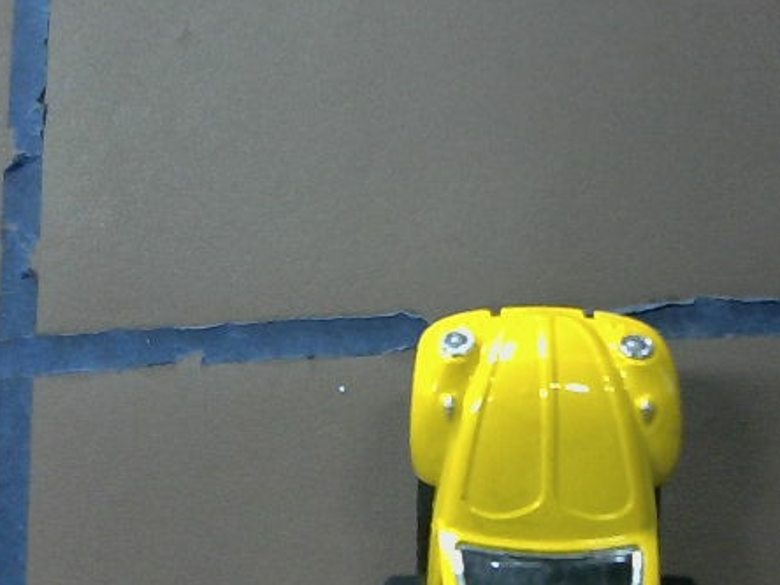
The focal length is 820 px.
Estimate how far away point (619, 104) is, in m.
0.201
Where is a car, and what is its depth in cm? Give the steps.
Position in the image: (543, 408)
Endpoints: (411, 454), (678, 454)
Size in the image = 678 - 411 = 267 px
Actual size ≈ 4.7 cm
Depth = focal length × actual size / size in the image = 820 × 4.7 / 267 = 14.4 cm
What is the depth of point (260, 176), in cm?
20.4
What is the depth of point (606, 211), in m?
0.196
